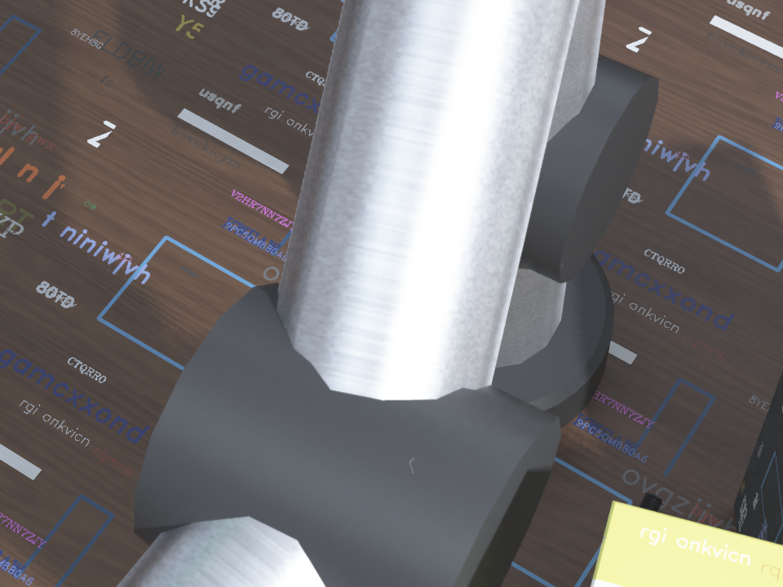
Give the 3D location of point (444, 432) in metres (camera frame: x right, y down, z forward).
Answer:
(0.014, 0.035, 0.482)

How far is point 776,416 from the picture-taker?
2.291 feet

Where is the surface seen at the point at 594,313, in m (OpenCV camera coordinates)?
(0.086, 0.008, 0.796)

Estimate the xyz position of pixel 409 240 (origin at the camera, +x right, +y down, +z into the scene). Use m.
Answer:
(0.005, -0.014, 0.486)

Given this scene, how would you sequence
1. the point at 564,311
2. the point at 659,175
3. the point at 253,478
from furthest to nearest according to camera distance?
the point at 659,175
the point at 564,311
the point at 253,478

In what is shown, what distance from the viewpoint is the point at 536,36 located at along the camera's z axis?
0.494 metres

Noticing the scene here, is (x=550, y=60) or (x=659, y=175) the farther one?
(x=659, y=175)

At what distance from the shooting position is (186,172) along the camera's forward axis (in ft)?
2.873

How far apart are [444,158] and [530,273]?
240 millimetres

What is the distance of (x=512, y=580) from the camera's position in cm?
77.3

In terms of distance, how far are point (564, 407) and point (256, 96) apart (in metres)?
0.225

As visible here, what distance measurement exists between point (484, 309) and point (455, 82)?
60mm

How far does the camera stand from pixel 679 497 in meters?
0.792

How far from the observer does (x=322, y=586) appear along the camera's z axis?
483 millimetres

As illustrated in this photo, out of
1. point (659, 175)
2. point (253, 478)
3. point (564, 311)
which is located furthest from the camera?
point (659, 175)

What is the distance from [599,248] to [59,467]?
257 mm

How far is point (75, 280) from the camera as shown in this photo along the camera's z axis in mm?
847

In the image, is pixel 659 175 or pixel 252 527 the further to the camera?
pixel 659 175

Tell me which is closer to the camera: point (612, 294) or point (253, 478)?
point (253, 478)

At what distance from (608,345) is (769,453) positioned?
0.104m

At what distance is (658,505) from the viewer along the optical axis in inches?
30.75

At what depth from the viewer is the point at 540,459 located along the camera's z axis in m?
0.510

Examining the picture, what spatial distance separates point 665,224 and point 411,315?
15.46 inches
